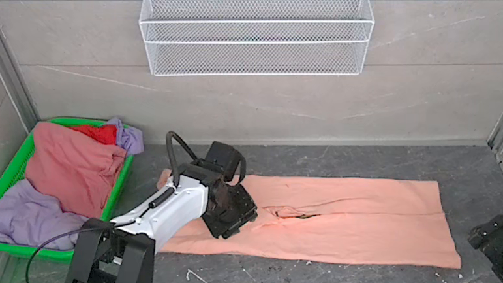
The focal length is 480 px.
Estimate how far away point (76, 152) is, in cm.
105.2
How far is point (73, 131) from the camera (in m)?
1.073
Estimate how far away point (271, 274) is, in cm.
99.3
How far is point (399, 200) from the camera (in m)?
1.119
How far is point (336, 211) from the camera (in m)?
1.077
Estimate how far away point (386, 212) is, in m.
1.088
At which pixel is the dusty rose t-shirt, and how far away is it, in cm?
(79, 170), 107.0 cm
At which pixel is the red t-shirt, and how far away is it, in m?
(107, 134), 1.077 m
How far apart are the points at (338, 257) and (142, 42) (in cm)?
58.5
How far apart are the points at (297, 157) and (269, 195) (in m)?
0.149
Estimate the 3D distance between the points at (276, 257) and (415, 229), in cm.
32.3
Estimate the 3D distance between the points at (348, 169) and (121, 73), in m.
0.592
